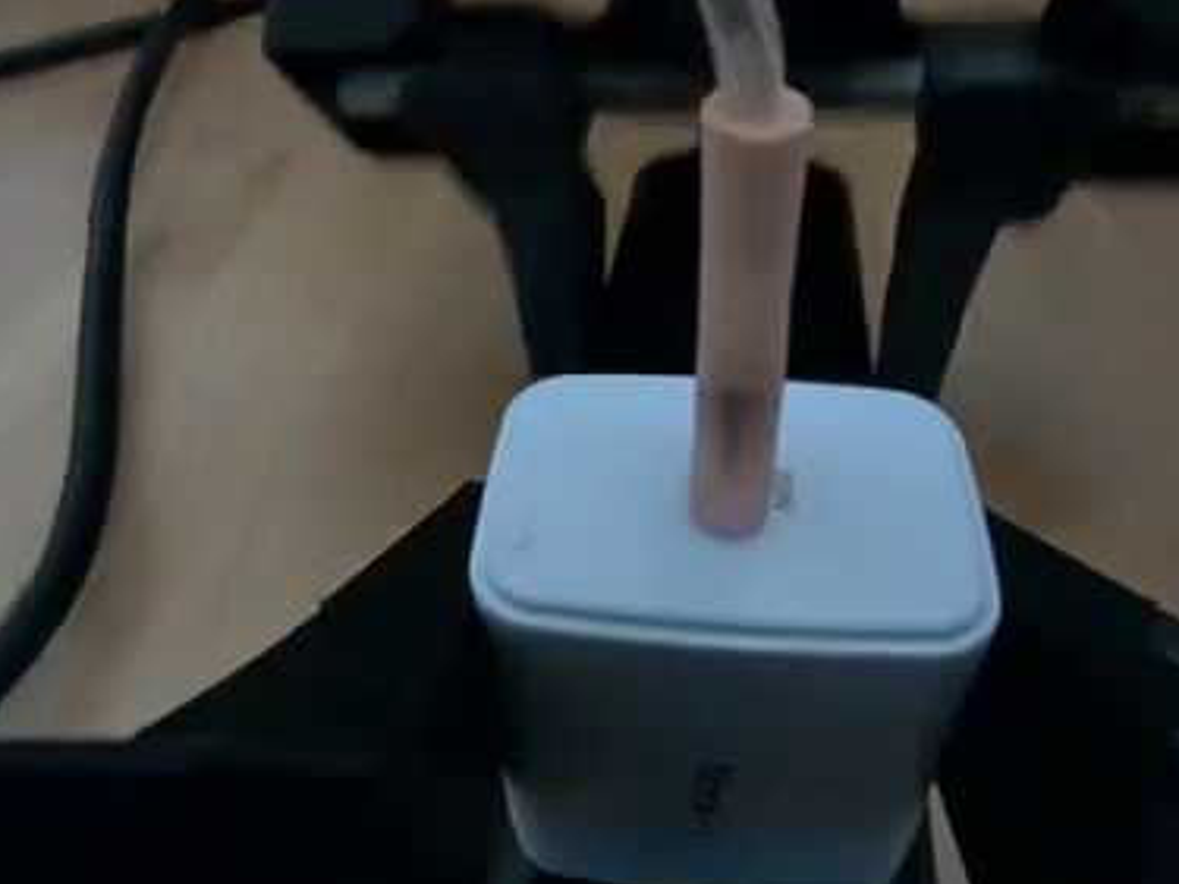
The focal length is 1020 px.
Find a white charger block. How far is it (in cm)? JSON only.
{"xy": [737, 671], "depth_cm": 7.7}
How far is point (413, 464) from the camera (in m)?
0.236
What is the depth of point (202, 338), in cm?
26.8
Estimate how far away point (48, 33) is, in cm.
40.7
